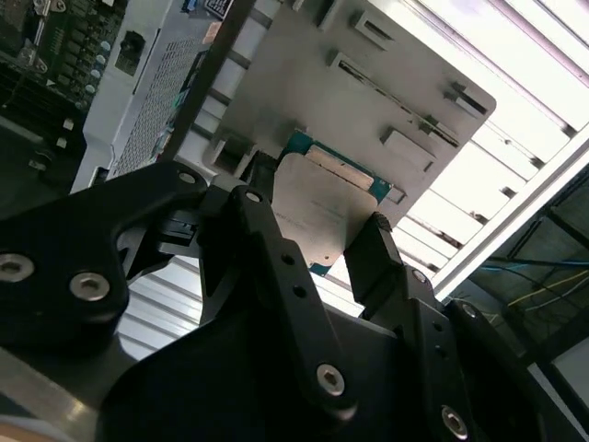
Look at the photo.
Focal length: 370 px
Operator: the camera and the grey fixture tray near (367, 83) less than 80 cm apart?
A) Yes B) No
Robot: A
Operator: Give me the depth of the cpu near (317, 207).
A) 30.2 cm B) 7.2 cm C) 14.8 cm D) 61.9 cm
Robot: C
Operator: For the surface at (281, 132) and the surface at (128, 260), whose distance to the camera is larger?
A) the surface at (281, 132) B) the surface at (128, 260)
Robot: A
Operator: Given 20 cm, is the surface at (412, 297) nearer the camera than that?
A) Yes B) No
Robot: A
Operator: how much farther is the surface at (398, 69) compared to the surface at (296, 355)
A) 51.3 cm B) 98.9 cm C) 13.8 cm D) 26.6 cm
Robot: D
